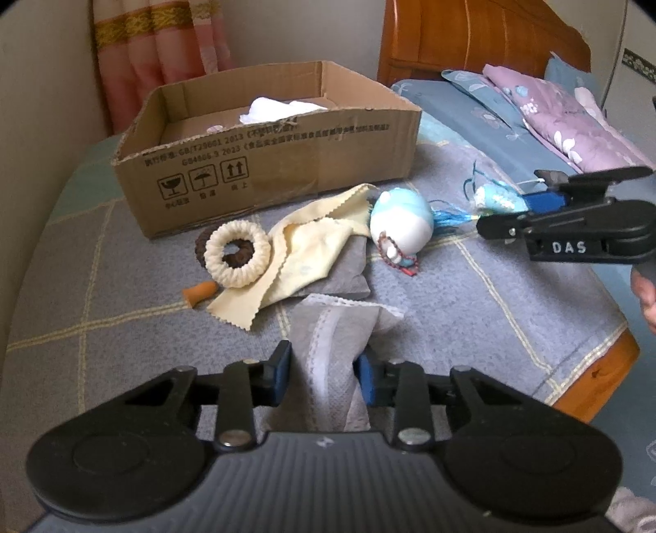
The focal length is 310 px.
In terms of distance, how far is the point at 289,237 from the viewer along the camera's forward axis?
7.84 inches

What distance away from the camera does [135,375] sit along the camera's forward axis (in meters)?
0.16

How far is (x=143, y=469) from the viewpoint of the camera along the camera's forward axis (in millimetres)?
43

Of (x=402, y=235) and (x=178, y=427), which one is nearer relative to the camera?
(x=178, y=427)

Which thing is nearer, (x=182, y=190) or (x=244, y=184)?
(x=182, y=190)

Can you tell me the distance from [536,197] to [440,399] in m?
0.22

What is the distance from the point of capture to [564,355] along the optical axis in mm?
168

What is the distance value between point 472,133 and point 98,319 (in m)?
0.89

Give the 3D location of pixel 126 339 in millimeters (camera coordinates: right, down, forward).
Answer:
(-133, 42, 170)

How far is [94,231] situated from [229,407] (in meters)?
0.27

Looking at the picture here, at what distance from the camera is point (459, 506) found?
0.04m

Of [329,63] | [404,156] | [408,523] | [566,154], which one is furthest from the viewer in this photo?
[566,154]

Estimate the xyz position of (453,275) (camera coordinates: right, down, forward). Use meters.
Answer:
(0.097, 0.000, 0.216)

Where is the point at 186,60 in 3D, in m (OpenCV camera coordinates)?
(-0.320, -0.497, 0.524)

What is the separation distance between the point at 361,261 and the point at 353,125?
0.11 m

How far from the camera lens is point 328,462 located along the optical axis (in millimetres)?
52

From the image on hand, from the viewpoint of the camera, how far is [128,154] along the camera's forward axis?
19.6 centimetres

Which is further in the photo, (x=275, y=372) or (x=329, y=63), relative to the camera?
(x=329, y=63)

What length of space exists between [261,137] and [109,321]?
171 mm

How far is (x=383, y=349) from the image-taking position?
6.90 inches

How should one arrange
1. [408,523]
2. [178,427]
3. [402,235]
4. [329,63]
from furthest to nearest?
[329,63], [402,235], [178,427], [408,523]

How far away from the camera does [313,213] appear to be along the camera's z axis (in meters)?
0.22

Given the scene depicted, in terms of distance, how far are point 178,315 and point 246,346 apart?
0.05 meters
